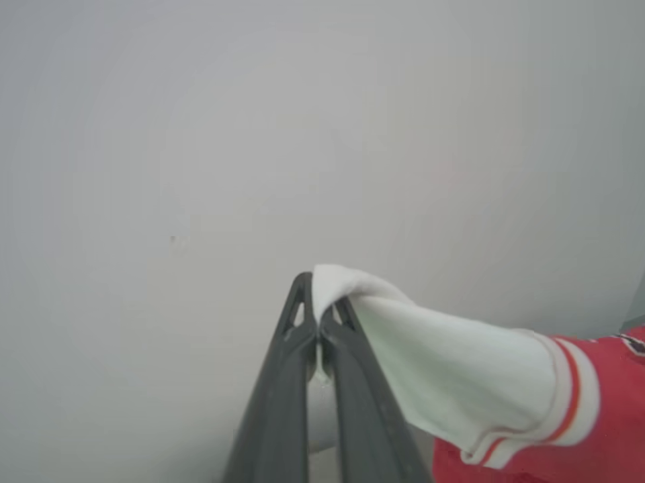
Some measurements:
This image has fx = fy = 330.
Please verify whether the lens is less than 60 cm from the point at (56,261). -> Yes
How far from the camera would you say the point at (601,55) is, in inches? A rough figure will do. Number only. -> 16
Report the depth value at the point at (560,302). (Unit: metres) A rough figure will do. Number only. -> 0.58
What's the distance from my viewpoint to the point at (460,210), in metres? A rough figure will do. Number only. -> 0.44
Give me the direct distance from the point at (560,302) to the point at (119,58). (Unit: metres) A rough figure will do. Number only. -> 0.72
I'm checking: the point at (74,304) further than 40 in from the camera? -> No
